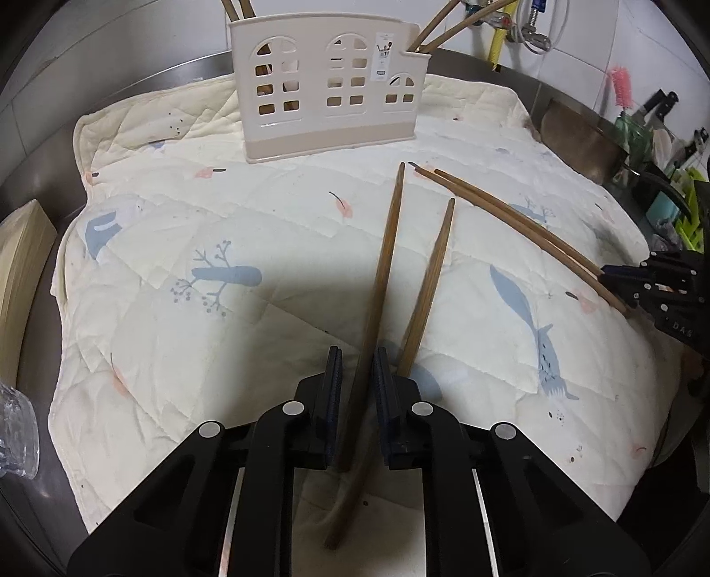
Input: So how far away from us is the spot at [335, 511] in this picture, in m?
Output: 0.084 meters
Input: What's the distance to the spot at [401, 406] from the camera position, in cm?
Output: 8.0 centimeters
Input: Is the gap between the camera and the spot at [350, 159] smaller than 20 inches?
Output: yes
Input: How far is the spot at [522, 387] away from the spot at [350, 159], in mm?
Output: 231 millimeters
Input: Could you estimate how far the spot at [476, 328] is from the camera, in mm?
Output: 140 millimeters
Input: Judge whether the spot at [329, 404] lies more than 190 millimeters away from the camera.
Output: no
